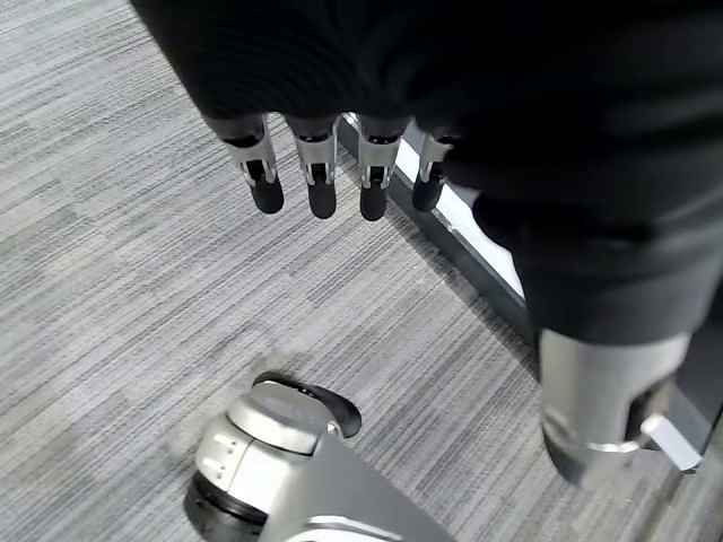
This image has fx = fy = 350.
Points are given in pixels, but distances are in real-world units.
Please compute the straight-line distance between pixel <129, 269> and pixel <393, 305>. 17.7 inches.
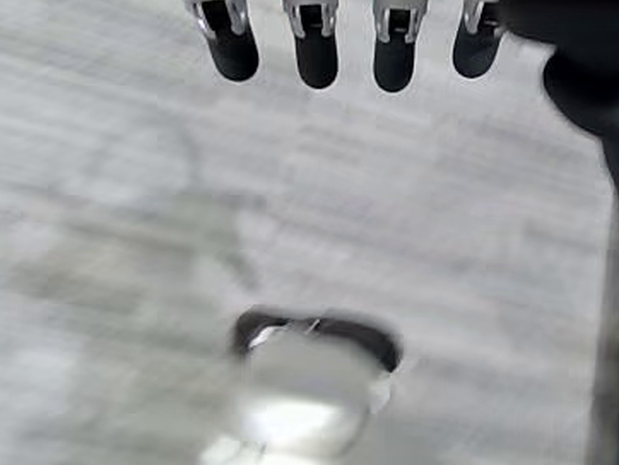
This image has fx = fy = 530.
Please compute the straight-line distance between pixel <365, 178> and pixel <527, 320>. 10.7 inches.
